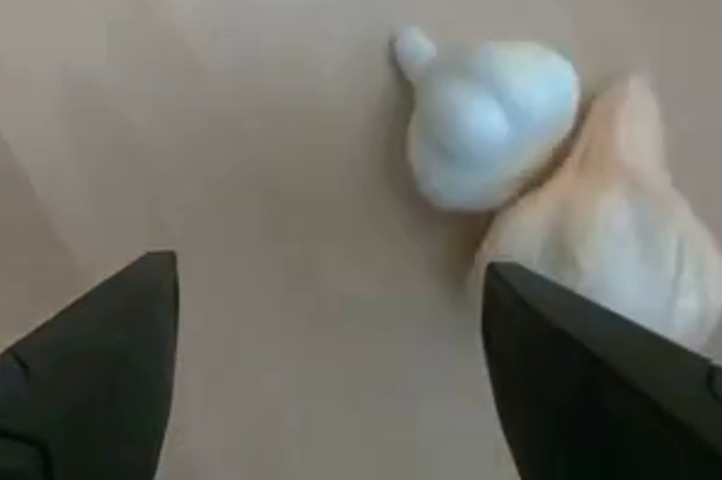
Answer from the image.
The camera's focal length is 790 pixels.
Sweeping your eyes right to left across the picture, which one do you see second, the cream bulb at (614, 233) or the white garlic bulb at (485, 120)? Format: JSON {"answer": "the white garlic bulb"}
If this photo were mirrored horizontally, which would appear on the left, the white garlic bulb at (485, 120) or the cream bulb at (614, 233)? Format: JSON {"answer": "the cream bulb"}
